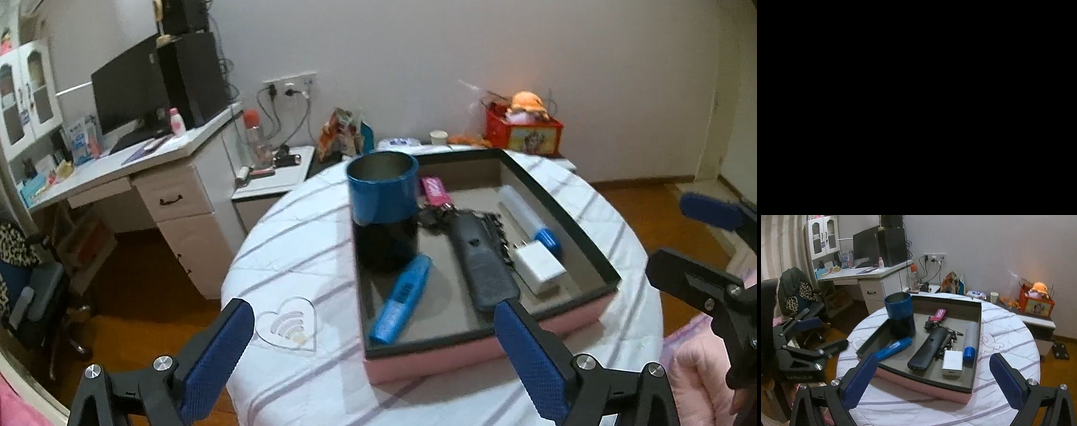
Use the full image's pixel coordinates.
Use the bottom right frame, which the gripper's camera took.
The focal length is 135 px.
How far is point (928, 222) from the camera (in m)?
1.05
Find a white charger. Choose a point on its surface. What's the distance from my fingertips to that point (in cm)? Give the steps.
Where the fingertips would meet: at (933, 352), depth ≈ 12.9 cm
White charger: at (952, 363), depth ≈ 24.9 cm
Forward = object depth - fingertip depth = 24.9 - 12.9 = 12.0 cm
Right of the fingertips ≈ 3.9 cm
Down from the fingertips ≈ 5.7 cm
Total distance = √(forward² + right² + down²) = √(12.0² + 3.9² + 5.7²) = 13.8 cm
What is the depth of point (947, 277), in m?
1.22
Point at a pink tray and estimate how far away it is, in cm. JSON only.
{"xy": [922, 389], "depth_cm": 20.2}
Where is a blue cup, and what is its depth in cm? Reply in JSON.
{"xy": [898, 306], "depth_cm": 29.2}
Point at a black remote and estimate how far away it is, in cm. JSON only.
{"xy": [927, 352], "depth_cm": 27.6}
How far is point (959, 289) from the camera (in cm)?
116.5
